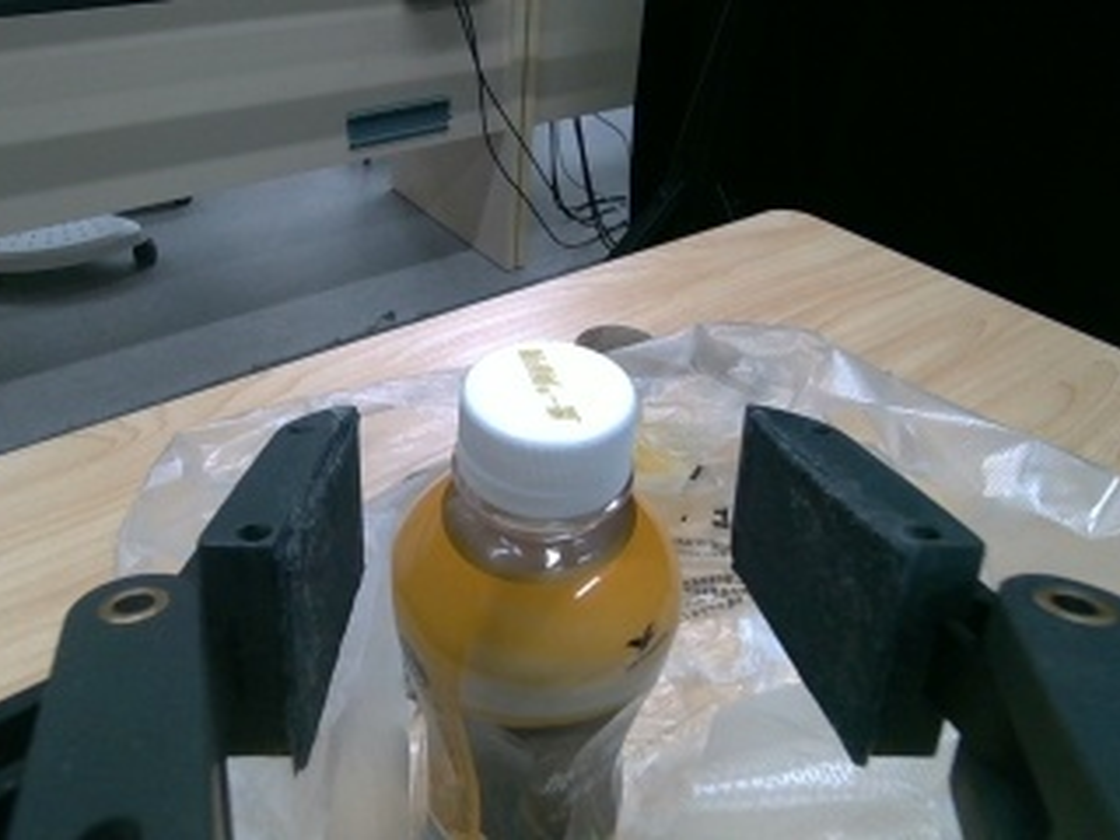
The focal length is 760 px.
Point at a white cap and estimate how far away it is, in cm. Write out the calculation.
Pixel: (547, 404)
Edges: (460, 430), (635, 430)
Span in pixels = 635 - 460 = 175 px
Real span ≈ 2.8 cm
Depth = focal length × real span / span in pixels = 760 × 2.8 / 175 = 12.2 cm
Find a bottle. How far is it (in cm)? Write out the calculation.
Pixel: (533, 558)
Edges: (393, 591), (677, 591)
Span in pixels = 677 - 393 = 284 px
Real span ≈ 5.3 cm
Depth = focal length × real span / span in pixels = 760 × 5.3 / 284 = 14.2 cm
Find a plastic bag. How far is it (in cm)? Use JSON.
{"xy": [740, 768], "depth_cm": 14.3}
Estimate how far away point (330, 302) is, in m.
1.625
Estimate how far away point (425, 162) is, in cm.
187.8
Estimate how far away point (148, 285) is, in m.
1.678
